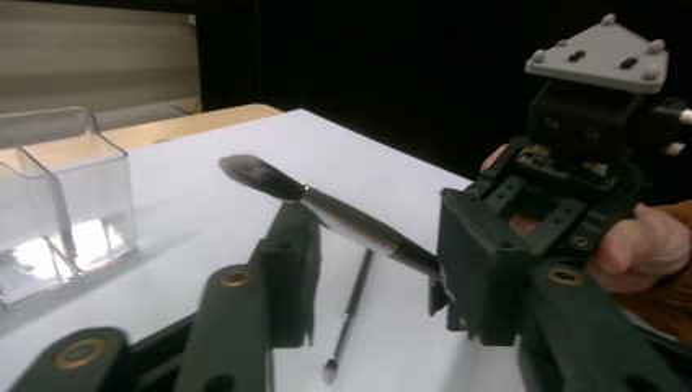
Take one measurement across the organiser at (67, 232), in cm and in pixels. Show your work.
Actual span ~ 12.2 cm
Edges: (68, 108), (68, 281)
Span in pixels = 281 - 108 = 173 px
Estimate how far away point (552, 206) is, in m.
0.191
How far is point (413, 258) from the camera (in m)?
0.103
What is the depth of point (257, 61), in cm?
143.7
